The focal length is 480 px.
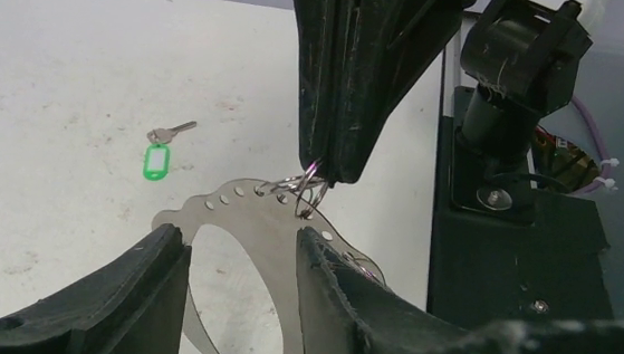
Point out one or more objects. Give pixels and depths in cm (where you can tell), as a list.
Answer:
- keyring (230,200)
- green tag (157,161): 44.8 cm

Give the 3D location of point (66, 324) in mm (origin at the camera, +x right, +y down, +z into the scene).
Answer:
(-37, 22, 69)

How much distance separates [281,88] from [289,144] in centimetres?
10.1

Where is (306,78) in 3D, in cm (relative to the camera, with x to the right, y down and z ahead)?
(-0.2, -2.9, 14.2)

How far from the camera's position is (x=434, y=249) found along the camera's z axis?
1.339 ft

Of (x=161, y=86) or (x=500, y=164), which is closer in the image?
(x=500, y=164)

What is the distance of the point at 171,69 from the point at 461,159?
0.34 metres

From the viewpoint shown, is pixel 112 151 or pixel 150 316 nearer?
pixel 150 316

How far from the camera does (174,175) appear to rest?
0.44 meters

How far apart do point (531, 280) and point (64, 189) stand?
39.8 cm

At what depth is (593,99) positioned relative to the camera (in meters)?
0.60

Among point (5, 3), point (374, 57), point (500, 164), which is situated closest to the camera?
point (374, 57)

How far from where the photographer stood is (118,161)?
44.5 centimetres

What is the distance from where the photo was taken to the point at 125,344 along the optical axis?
7.7 cm

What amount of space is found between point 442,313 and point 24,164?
1.277 ft

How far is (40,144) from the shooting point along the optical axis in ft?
1.48

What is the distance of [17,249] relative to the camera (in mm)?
359

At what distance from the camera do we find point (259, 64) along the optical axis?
0.59 meters
